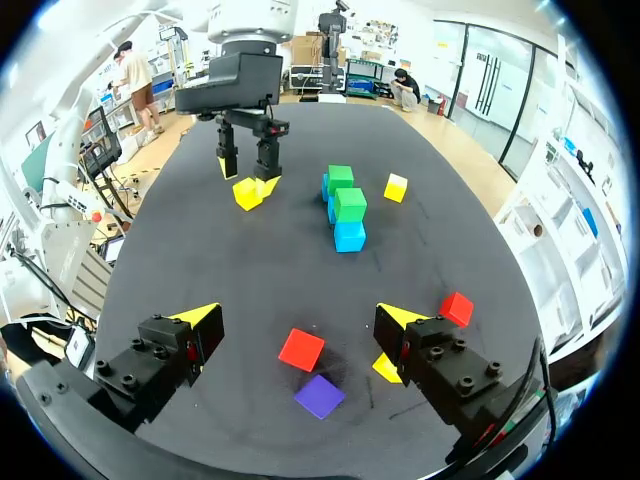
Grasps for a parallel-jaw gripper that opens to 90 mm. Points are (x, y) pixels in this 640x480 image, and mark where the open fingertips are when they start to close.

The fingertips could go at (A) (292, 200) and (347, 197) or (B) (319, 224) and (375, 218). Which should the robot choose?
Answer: B

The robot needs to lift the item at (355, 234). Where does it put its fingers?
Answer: [[326, 222], [369, 220]]

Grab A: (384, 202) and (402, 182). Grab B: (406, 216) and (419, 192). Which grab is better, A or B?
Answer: A

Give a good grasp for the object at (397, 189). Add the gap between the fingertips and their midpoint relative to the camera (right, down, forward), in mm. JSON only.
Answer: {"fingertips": [[380, 186], [408, 197]], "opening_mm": 51, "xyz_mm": [143, -67, 320]}

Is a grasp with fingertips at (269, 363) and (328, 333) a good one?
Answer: Yes

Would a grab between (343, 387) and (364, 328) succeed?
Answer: No

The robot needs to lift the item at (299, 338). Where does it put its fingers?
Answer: [[276, 341], [327, 362]]

